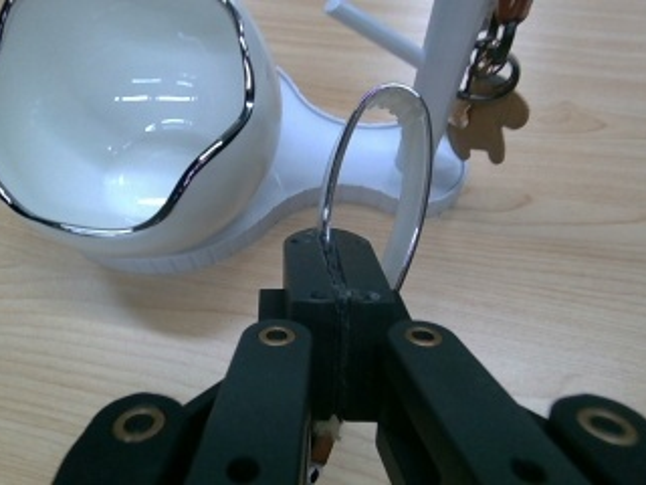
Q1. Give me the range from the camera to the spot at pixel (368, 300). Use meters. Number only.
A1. 0.084

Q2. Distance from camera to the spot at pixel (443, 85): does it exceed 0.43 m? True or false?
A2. False

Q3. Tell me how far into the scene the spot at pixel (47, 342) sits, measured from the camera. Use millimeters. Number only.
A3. 212

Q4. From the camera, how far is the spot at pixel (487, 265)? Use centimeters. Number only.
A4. 23.5

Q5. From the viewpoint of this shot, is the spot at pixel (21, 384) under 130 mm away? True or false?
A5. False

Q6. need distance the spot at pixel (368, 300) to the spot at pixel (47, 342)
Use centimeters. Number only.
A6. 20.1

